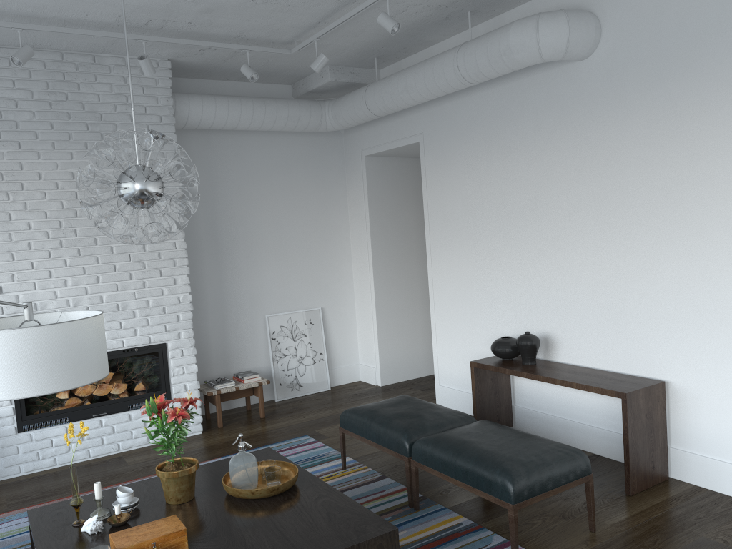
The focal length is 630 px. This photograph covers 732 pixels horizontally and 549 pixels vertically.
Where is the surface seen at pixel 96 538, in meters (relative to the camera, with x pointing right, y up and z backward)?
(-1.19, -1.16, -2.79)

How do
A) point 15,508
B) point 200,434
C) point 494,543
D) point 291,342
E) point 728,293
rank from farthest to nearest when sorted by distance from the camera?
point 291,342
point 200,434
point 15,508
point 728,293
point 494,543

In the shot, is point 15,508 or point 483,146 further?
point 483,146

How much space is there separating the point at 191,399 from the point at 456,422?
1682 mm

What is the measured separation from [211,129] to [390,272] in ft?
7.73

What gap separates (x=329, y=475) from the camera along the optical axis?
14.3ft

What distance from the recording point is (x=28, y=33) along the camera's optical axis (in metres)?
4.47

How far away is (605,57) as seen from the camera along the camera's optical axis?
13.4 feet

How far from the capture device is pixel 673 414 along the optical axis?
392cm

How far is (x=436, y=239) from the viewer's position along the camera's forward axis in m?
5.72

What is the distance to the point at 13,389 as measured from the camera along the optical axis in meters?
1.79

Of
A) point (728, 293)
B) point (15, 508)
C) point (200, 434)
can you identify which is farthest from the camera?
point (200, 434)

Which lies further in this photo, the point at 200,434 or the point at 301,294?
the point at 301,294

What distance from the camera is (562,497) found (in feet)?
12.4

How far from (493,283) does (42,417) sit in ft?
12.1

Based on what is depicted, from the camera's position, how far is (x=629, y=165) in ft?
13.1

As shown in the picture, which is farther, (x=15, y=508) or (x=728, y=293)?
(x=15, y=508)

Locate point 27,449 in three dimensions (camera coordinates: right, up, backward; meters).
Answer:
(-2.58, -1.34, -4.82)

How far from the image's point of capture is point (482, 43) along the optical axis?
439cm

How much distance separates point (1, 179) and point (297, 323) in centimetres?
302

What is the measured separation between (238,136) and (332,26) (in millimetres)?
2044

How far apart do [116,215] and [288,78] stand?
12.6 feet

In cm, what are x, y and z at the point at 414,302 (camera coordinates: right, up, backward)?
(54, -31, -698)
